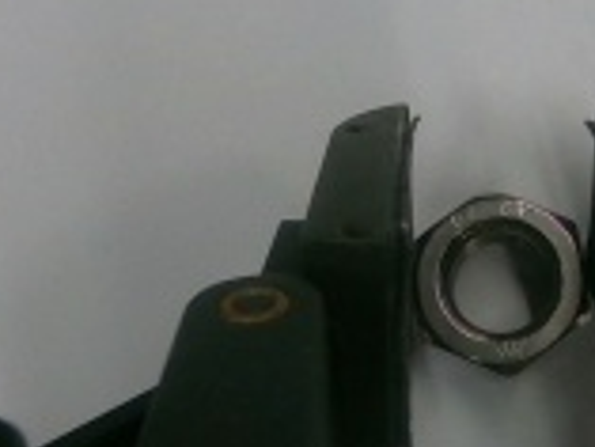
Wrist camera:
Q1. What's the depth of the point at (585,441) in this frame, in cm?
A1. 10.1 cm.

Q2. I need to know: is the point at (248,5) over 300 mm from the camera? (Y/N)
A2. N.

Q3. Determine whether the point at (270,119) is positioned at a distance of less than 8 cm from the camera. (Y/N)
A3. N.

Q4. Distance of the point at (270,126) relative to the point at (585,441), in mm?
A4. 61 mm.

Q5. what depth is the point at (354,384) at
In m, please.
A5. 0.079 m.

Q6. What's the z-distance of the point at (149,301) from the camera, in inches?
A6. 4.7 in.

